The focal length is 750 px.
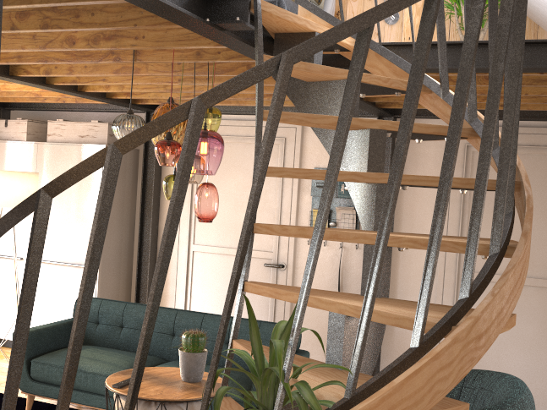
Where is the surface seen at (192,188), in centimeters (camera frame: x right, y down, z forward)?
(-76, -15, 698)

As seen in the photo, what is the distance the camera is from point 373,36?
6.33m

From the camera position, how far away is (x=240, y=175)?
268 inches

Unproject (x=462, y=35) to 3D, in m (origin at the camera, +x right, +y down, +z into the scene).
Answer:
(1.38, -1.25, 5.56)

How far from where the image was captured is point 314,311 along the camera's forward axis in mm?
6558

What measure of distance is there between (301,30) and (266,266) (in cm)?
345

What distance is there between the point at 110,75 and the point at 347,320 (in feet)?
9.71

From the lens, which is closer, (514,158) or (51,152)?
(514,158)

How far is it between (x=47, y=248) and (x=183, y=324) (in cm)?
215

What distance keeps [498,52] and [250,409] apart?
52.4 inches

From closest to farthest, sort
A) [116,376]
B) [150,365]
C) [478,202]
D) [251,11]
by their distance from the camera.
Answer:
[478,202], [251,11], [116,376], [150,365]

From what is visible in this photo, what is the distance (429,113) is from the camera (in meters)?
6.11

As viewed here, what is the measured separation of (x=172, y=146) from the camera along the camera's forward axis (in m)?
3.99

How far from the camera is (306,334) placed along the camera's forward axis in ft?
21.6

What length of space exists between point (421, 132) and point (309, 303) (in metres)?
0.99

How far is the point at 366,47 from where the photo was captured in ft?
6.59

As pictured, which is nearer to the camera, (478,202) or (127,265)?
(478,202)

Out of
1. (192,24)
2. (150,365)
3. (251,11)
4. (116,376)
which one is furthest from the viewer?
(150,365)

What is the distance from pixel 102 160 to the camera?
6.52ft

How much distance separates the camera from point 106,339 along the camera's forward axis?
5587 mm

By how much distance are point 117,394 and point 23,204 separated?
6.63 feet

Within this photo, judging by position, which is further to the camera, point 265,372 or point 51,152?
point 51,152

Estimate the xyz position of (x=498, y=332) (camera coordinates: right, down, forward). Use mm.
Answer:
(681, 387, 2294)
